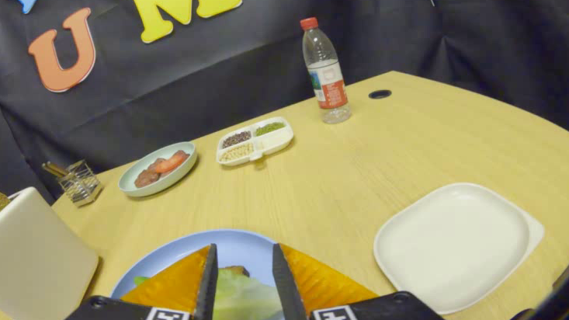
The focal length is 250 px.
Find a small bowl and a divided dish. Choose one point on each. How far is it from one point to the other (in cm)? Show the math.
Small bowl: at (158, 168), depth ≈ 54.2 cm
Divided dish: at (255, 140), depth ≈ 51.0 cm
Gap across the image ≈ 23.3 cm
Depth gap = 54.2 − 51.0 = 3.2 cm
Distance = √(gap across the image² + depth gap²) = √(23.3² + 3.2²) = 23.5 cm
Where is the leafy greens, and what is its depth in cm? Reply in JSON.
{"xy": [240, 306], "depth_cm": 14.5}
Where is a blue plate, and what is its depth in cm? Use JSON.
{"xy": [244, 244], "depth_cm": 23.4}
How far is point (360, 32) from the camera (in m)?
0.750
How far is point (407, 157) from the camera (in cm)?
29.0
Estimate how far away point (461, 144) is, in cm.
24.8
